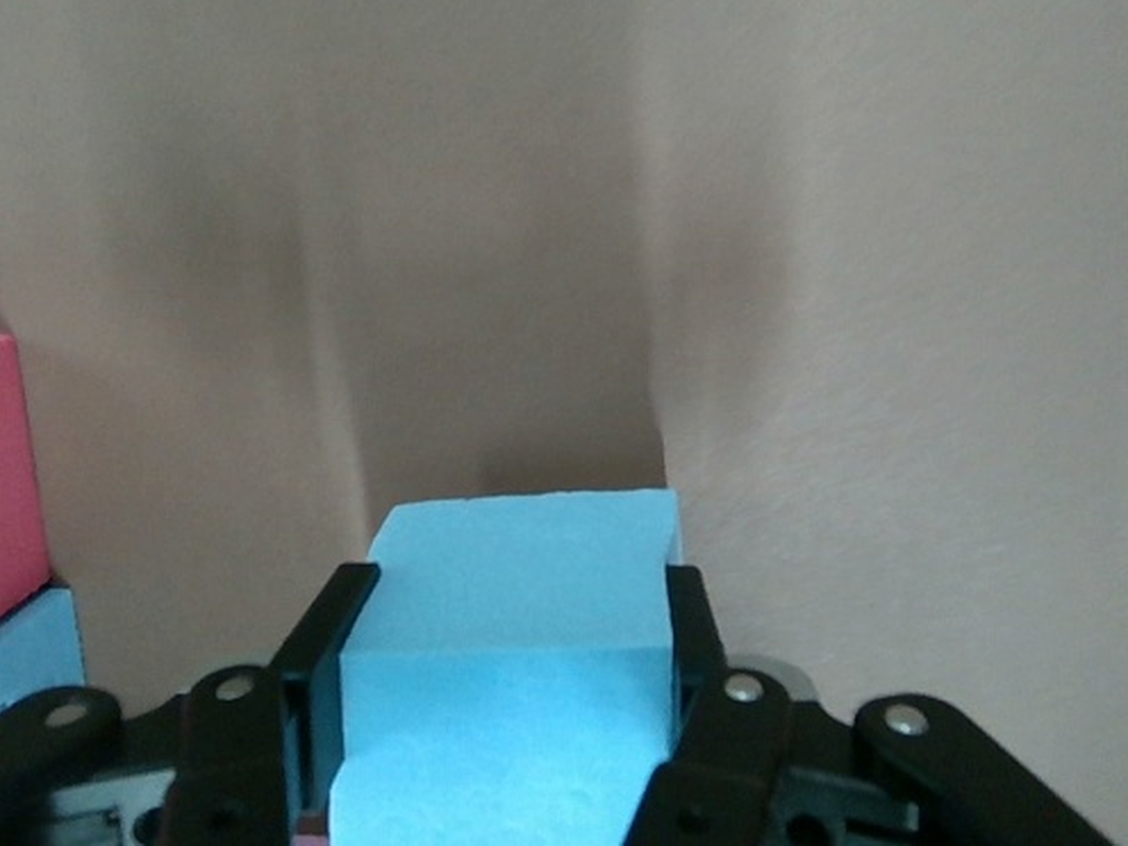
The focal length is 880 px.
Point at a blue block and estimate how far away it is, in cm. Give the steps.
Pixel: (506, 658)
Opposite edges: (342, 667), (672, 667)
Apparent size = 672 - 342 = 330 px
Real size ≈ 4.8 cm
Distance from the camera = focal length * real size / apparent size = 880 * 4.8 / 330 = 12.8 cm
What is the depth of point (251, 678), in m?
0.118
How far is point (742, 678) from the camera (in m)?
0.118
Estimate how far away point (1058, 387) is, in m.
0.183
